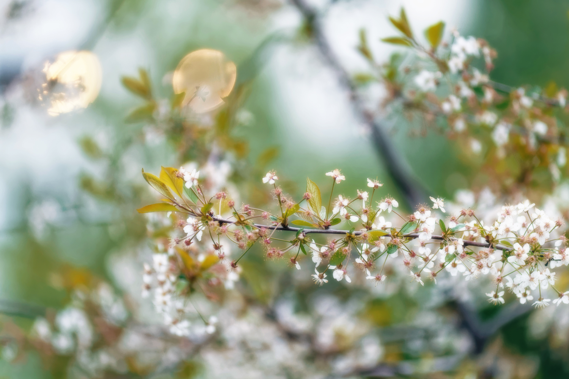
### How far is the small green leaflet at x=314, y=195 from me, looking through this camera? I need it in metres. Digits only.
0.346

### Length of the green leaf at x=157, y=208 (longest side)? I need it in metres. Digits only.
0.033

